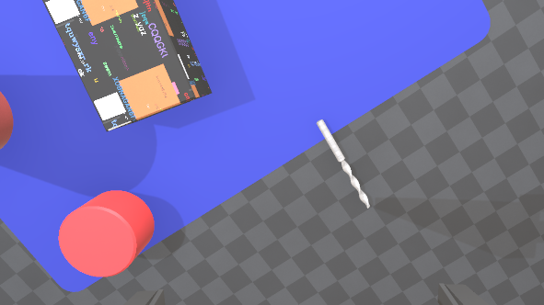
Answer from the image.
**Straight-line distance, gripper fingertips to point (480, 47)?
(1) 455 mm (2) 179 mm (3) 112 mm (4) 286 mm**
2

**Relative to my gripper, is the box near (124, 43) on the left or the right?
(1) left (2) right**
1

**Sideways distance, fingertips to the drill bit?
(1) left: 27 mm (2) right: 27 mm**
2

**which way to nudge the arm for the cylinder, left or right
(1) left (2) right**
1

